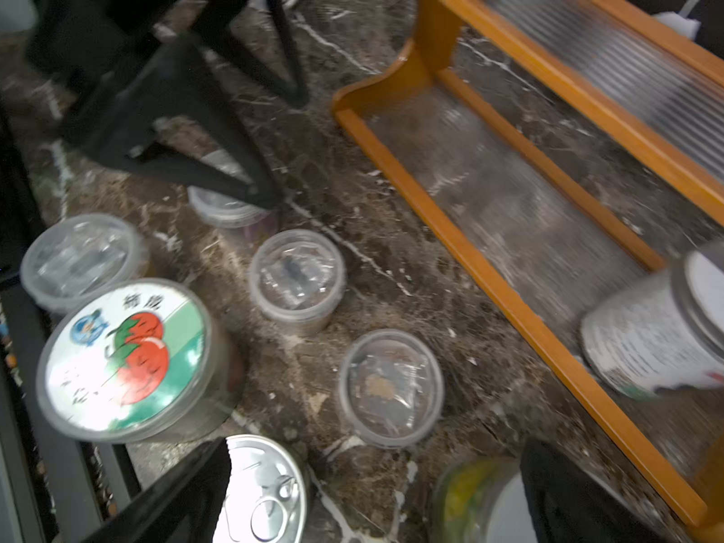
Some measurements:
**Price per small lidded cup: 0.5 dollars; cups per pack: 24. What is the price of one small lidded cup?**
0.5 dollars

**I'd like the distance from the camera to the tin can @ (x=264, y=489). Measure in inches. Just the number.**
6.6

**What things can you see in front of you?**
I can see small clear lidded cups, a larger tub with a fruit picture on its lid, some cans, an orange-framed rack and a dark marbled surface.

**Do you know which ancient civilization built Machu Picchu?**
The Inca

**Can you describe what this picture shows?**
A black gripper is held over a dark marbled surface with several lidded plastic containers and cans on it, beside an orange-framed rack.

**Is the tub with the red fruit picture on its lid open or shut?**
Shut

